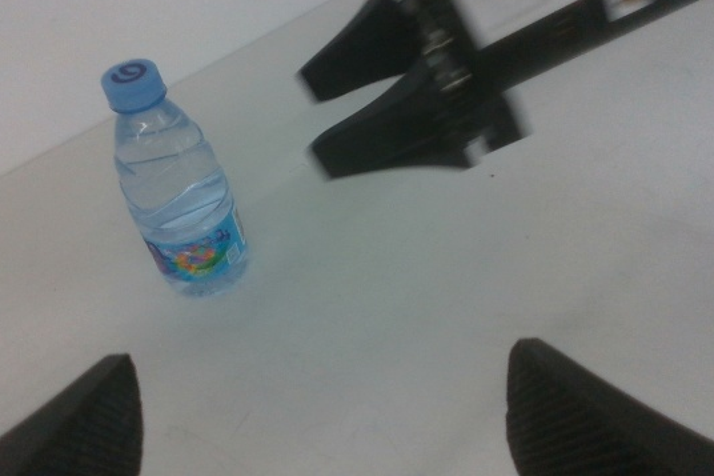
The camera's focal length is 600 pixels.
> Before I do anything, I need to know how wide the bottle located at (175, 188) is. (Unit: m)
0.059 m.
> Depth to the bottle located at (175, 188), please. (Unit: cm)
35.8 cm.
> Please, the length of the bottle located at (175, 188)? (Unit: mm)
163 mm.
